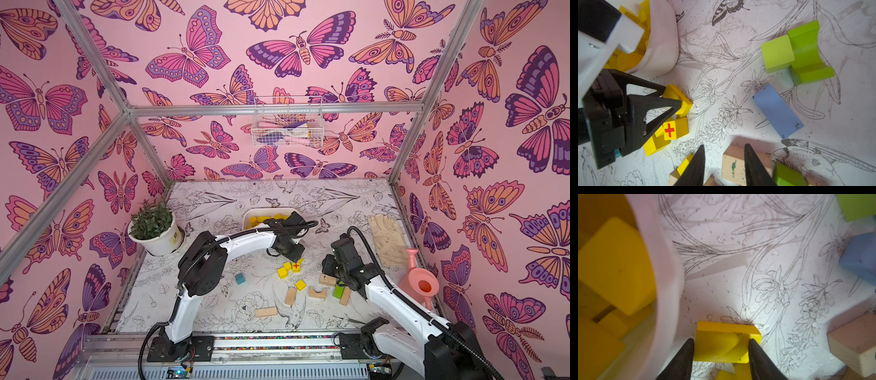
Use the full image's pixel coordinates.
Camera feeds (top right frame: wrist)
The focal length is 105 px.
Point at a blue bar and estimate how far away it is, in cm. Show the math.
Pixel: (778, 111)
Opposite edges: (767, 119), (787, 104)
Span in the image = √((787 − 767)² + (119 − 104)²) = 25 px
Actual span ≈ 2.9 cm
Depth = focal length × actual span ÷ span in the image = 105 × 2.9 ÷ 25 = 12.2 cm
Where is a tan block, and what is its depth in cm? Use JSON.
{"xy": [734, 162], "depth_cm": 13.2}
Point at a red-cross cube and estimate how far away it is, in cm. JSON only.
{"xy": [669, 130], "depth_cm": 17.5}
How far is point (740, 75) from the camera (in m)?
0.165
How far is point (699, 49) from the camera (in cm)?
19.7
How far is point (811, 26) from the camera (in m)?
0.110
